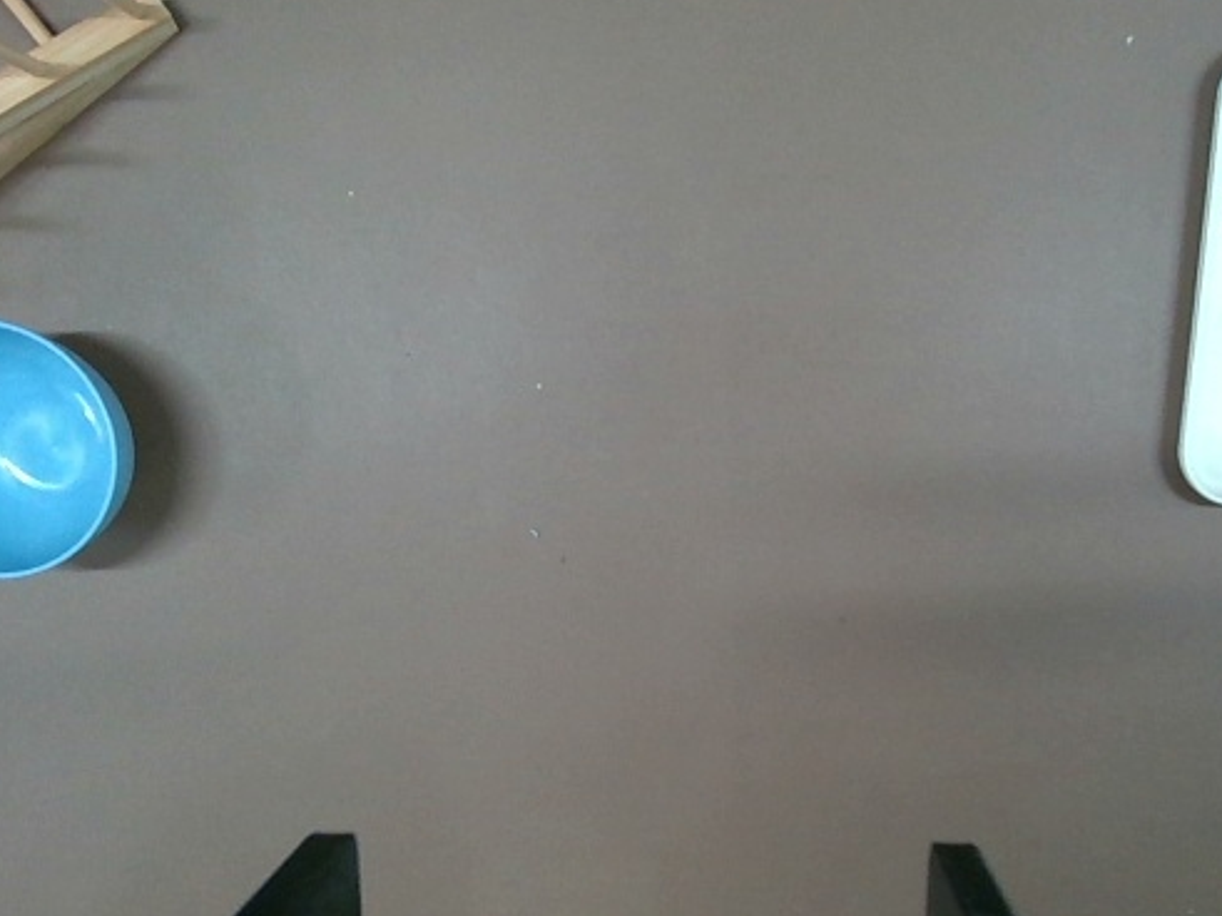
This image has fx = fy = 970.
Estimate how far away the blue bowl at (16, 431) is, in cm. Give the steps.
Physical span ~ 13.3 cm
Edges: (18, 327), (18, 576)
Span in pixels = 576 - 327 = 249 px
Depth = focal length * physical span / span in pixels = 970 * 13.3 / 249 = 51.8 cm
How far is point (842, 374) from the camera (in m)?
0.562
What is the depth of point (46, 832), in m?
0.579
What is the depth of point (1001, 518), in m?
0.577
